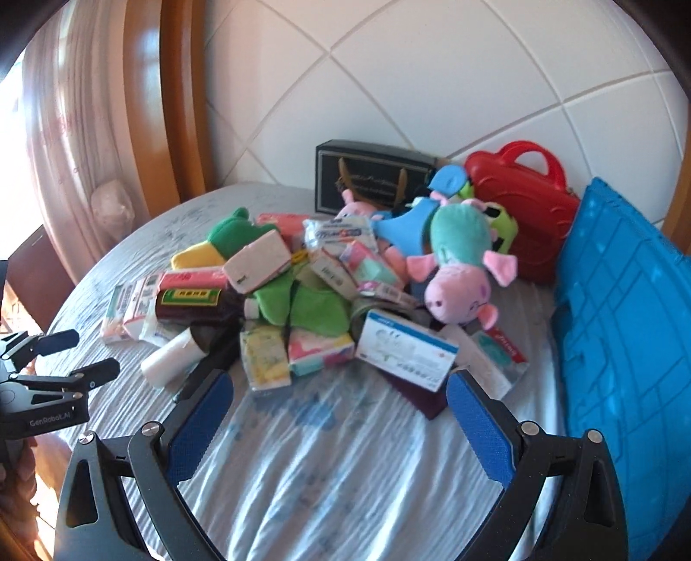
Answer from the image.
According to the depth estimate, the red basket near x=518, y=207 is 40.4 centimetres from the camera.
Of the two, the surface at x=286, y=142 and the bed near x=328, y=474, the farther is the surface at x=286, y=142.
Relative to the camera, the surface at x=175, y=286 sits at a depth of 31.7 centimetres.
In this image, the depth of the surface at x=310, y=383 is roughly 32.3 centimetres.
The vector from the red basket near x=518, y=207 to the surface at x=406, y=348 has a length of 36.1 centimetres.
